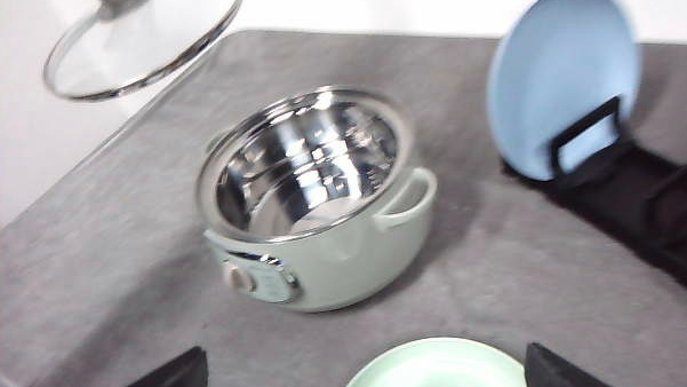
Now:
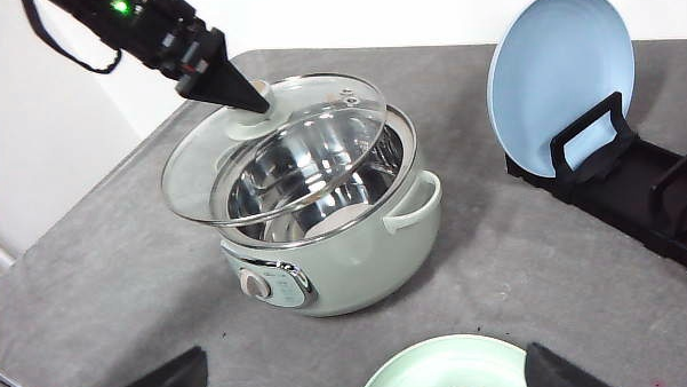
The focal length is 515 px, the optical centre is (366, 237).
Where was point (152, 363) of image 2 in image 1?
[129, 351]
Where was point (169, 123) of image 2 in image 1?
[157, 101]
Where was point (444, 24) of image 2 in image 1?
[443, 15]
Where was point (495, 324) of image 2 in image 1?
[481, 328]
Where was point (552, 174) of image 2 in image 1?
[547, 176]
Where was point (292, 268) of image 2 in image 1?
[278, 263]
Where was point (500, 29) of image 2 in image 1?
[504, 24]
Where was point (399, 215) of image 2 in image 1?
[391, 214]
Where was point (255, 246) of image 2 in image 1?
[241, 239]
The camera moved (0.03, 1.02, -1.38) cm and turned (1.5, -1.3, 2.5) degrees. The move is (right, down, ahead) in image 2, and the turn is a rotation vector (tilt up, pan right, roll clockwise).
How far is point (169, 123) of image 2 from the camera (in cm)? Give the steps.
Match in image 1: (157, 101)
Lens distortion: small
With the camera's turn undone = (157, 101) rotated by (-1.5, 1.3, -2.5) degrees = (166, 125)
Parallax in x = 166 − 169 = -3 px, too small to triangulate
Estimated depth ≈ 103.4 cm
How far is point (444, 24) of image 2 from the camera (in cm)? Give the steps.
Match in image 1: (443, 15)
Lens distortion: small
With the camera's turn undone = (443, 15) rotated by (-1.5, 1.3, -2.5) degrees = (445, 27)
Parallax in y = 27 − 24 = 3 px, too small to triangulate
Estimated depth ≈ 89.7 cm
